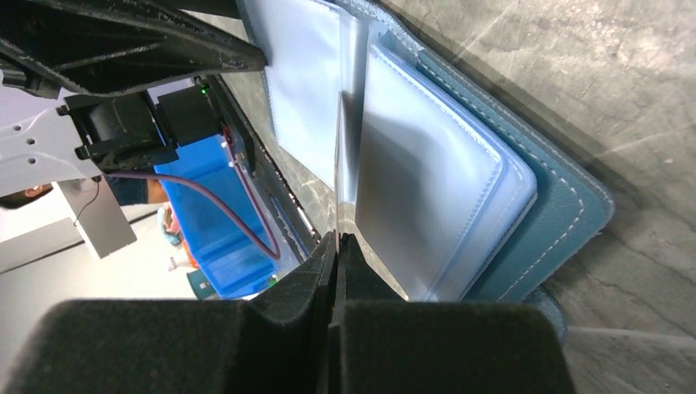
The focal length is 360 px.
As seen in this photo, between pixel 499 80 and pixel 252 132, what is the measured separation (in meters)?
0.32

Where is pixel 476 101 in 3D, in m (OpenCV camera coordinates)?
(0.029, -0.023, 0.085)

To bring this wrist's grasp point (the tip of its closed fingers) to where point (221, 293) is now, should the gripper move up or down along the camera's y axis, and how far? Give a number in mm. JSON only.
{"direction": "down", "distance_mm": 155}

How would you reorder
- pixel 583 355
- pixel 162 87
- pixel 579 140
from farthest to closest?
pixel 162 87 > pixel 583 355 > pixel 579 140

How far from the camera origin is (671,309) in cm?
6.9

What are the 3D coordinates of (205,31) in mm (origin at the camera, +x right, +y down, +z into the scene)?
(-60, -66, 142)

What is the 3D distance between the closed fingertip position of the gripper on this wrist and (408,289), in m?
0.04

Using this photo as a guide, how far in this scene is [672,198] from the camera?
0.06 m

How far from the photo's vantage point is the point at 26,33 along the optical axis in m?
0.13

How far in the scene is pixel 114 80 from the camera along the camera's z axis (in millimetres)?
161

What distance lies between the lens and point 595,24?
0.06 m

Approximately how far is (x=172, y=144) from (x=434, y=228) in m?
0.38

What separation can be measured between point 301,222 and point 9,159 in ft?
0.90

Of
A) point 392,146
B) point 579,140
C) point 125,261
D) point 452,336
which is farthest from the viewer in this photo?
point 125,261

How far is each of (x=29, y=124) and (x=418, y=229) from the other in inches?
15.78

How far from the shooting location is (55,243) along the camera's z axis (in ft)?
8.91

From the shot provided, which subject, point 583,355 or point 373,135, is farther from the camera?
point 373,135

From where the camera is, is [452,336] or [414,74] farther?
[414,74]

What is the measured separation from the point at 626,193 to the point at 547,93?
2.5cm

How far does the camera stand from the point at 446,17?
0.291 ft

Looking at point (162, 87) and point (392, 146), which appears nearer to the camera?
point (392, 146)

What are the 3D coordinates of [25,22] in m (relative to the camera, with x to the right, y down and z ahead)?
(-0.120, -0.063, 0.129)

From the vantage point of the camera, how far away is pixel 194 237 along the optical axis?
0.54 metres

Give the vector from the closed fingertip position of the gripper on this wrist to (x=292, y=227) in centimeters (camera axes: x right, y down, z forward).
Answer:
(-5.9, 1.5, 22.4)

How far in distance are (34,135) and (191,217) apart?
0.800 feet

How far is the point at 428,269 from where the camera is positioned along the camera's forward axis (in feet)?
0.42

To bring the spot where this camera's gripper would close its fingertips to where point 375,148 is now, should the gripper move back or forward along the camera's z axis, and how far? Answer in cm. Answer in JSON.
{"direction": "back", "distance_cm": 2.0}
